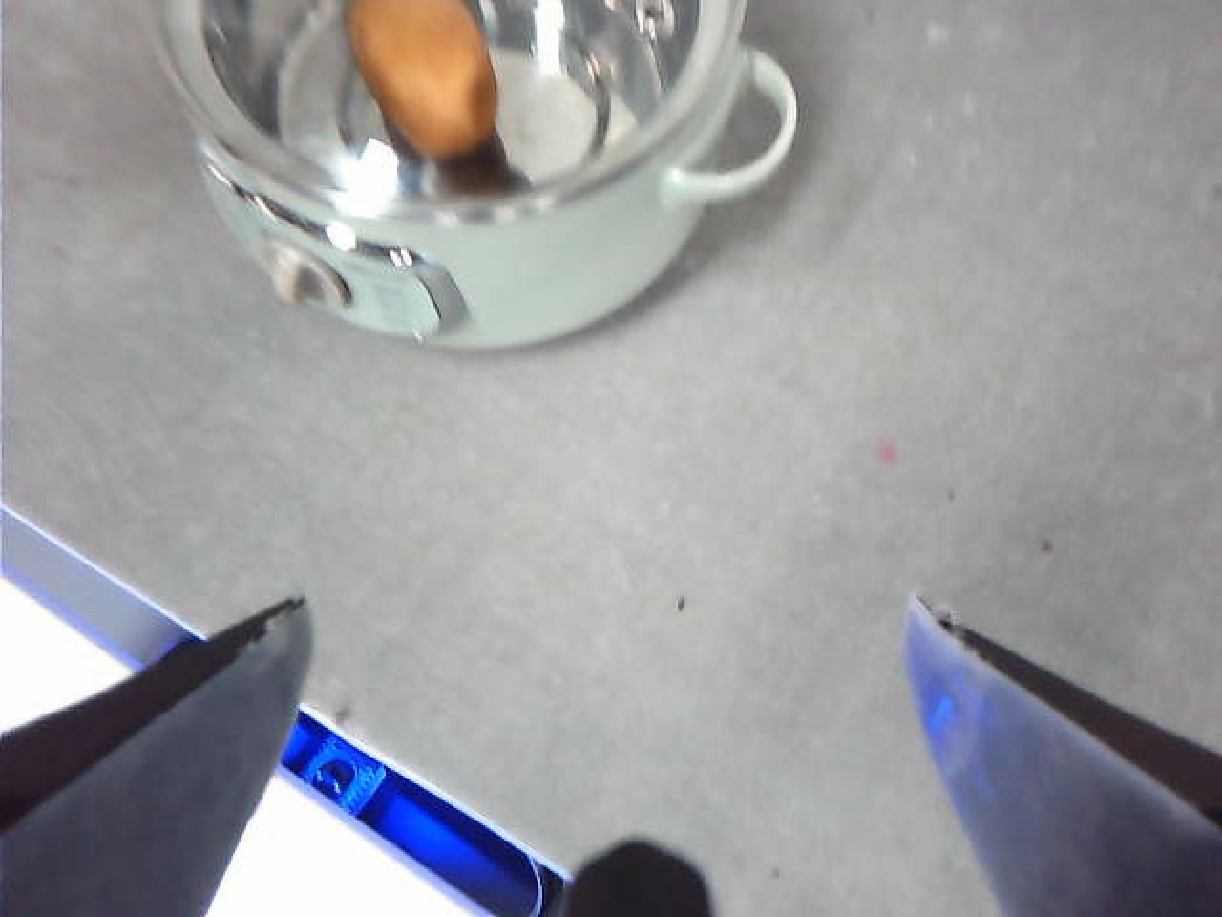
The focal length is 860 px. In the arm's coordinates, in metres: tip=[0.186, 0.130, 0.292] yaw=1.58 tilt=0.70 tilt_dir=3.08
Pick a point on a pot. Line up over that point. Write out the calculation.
Pot: at (480, 213)
Where the gripper would land: (581, 703)
Gap right in the image ~ -0.046 m
Gap up in the image ~ 0.168 m
Image right, in the arm's axes = (cos(yaw), sin(yaw)) = (cos(1.58), sin(1.58)) = (-0.009, 1.000)
Image up, in the arm's axes = (-sin(yaw), cos(yaw)) = (-1.000, -0.009)
Move = gap right * image right + gap up * image up = -0.046 * (-0.009, 1.000) + 0.168 * (-1.000, -0.009) = (-0.168, -0.048) m
Goal = tip + move = (0.186, 0.130) + (-0.168, -0.048) = (0.018, 0.082) m
Distance to move = sqrt((-0.168)**2 + (-0.048)**2) = 0.175 m
Lined up already (within 0.02 m)? 0.175 >= 0.02, so no
